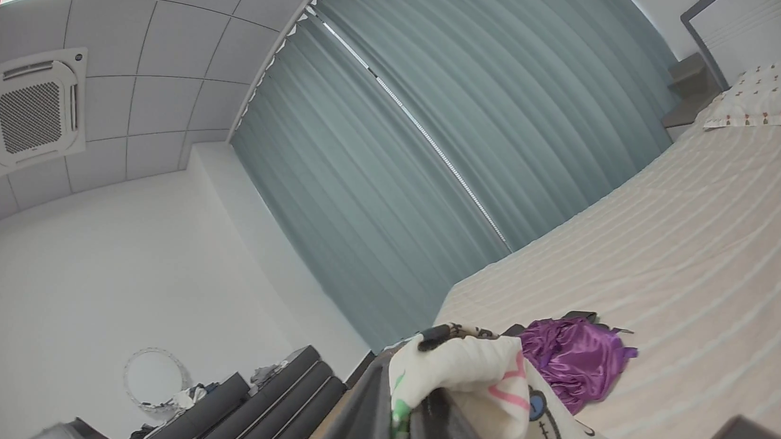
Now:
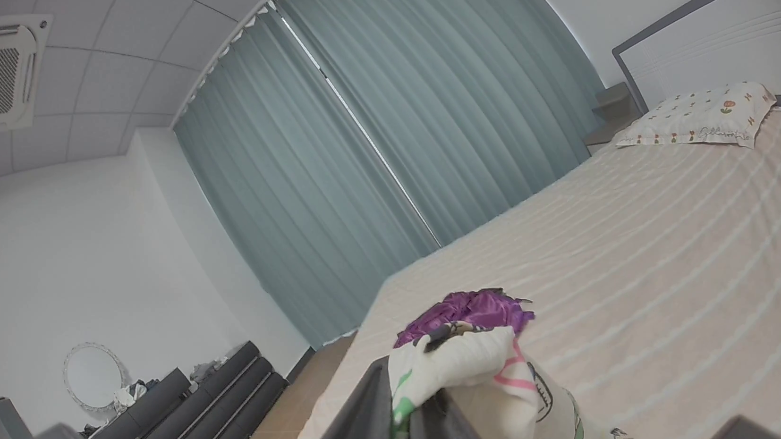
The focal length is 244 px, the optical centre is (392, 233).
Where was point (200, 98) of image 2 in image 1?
[253, 110]
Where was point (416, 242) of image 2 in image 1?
[485, 247]
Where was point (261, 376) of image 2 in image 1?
[321, 380]
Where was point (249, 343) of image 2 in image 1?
[310, 348]
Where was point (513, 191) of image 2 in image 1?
[591, 185]
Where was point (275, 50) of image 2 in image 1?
[321, 55]
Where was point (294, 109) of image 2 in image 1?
[346, 112]
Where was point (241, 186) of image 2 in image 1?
[299, 193]
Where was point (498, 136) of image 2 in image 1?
[569, 123]
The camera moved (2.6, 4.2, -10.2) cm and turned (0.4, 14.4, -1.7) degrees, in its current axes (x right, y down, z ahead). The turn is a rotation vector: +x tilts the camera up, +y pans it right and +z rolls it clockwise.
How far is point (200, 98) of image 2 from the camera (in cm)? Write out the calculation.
Match in image 1: (253, 110)
Lens distortion: too large to triangulate
Depth by eye: about 185.7 cm
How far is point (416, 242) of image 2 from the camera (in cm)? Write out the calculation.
Match in image 1: (485, 247)
Lens distortion: small
Without the rotation = (485, 247) rotated by (-0.4, -14.4, 1.7) degrees = (419, 250)
Parallax in y = 250 - 242 = 8 px, too small to triangulate
Depth by eye: about 177.1 cm
